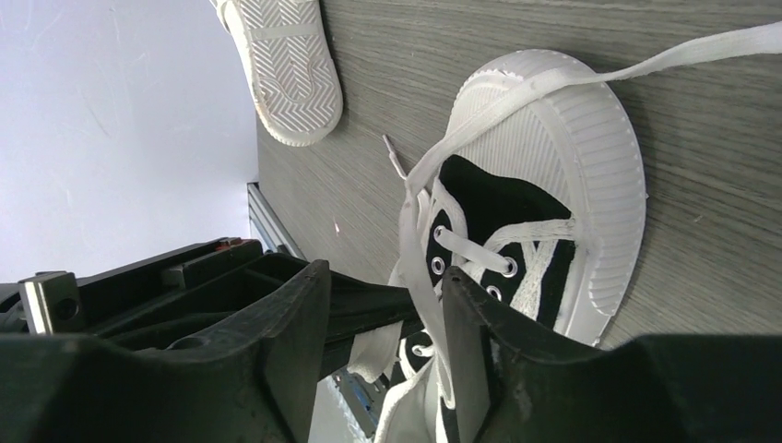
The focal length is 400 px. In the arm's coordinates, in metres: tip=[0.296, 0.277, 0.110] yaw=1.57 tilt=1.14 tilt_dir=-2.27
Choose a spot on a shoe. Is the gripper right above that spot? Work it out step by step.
Shoe: at (272, 27)
Where the gripper would land: (478, 248)
Offset right in the picture ~ -0.256 m
Offset up in the picture ~ 0.131 m
Picture right, in the arm's axes = (cos(yaw), sin(yaw)) = (cos(1.57), sin(1.57)) = (0.001, 1.000)
Picture up, in the arm's axes = (-sin(yaw), cos(yaw)) = (-1.000, 0.001)
Move = offset right * picture right + offset up * picture up = -0.256 * (0.001, 1.000) + 0.131 * (-1.000, 0.001) = (-0.131, -0.256) m
New position = tip + move = (0.296, 0.277) + (-0.131, -0.256) = (0.165, 0.021) m
Distance to move = sqrt((-0.131)**2 + (-0.256)**2) = 0.288 m
Lined up (within 0.02 m)? 0.288 >= 0.02, so no
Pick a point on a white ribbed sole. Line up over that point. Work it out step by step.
White ribbed sole: at (562, 147)
Where the gripper would land: (478, 248)
Offset right in the picture ~ 0.028 m
Offset up in the picture ~ 0.045 m
Picture right, in the arm's axes = (cos(yaw), sin(yaw)) = (cos(1.57), sin(1.57)) = (0.001, 1.000)
Picture up, in the arm's axes = (-sin(yaw), cos(yaw)) = (-1.000, 0.001)
Move = offset right * picture right + offset up * picture up = 0.028 * (0.001, 1.000) + 0.045 * (-1.000, 0.001) = (-0.045, 0.028) m
New position = tip + move = (0.296, 0.277) + (-0.045, 0.028) = (0.251, 0.305) m
Distance to move = sqrt((-0.045)**2 + 0.028**2) = 0.053 m
Already lined up (within 0.02 m)? 0.053 >= 0.02, so no
